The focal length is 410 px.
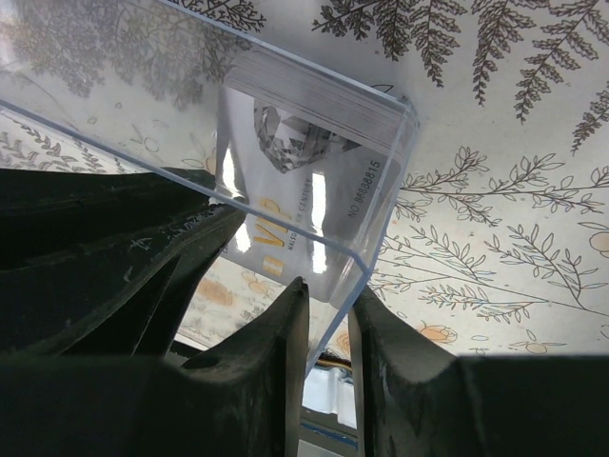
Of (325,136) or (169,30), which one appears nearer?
(325,136)

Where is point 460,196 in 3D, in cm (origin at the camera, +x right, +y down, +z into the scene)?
(5.5, -1.1, 14.2)

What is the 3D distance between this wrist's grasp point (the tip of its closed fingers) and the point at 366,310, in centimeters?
4.1

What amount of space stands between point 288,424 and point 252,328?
0.023 metres

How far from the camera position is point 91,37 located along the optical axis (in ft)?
0.508

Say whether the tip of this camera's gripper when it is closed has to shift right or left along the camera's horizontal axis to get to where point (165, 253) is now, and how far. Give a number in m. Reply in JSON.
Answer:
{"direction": "left", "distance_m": 0.043}

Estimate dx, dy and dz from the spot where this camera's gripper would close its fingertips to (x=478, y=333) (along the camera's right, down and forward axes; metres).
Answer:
(0.077, 0.032, 0.047)

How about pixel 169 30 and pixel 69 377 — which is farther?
pixel 169 30

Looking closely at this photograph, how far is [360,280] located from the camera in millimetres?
136

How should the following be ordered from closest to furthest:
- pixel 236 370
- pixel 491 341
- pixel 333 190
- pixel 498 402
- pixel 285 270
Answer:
pixel 498 402, pixel 236 370, pixel 333 190, pixel 285 270, pixel 491 341

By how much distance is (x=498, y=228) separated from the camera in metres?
0.145

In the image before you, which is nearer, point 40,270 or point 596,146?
point 40,270

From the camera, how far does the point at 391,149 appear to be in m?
0.114

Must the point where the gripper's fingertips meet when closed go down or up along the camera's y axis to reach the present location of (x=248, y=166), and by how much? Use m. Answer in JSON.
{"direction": "up", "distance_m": 0.040}

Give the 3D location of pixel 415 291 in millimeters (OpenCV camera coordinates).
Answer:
(52, 30, 191)

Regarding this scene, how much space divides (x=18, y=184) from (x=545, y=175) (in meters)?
0.142

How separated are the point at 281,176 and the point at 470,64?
0.208 feet

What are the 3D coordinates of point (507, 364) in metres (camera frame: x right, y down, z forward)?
(0.017, 0.011, 0.033)

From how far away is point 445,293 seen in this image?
184 mm

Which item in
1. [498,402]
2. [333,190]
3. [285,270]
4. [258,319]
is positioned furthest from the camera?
[285,270]

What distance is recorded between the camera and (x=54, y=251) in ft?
0.324

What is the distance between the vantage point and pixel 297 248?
6.10 inches

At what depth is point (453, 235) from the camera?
6.17 inches

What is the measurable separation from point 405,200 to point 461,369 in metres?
0.124

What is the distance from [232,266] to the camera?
0.787 feet

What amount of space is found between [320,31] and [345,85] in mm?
17

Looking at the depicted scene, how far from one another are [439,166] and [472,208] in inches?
0.83
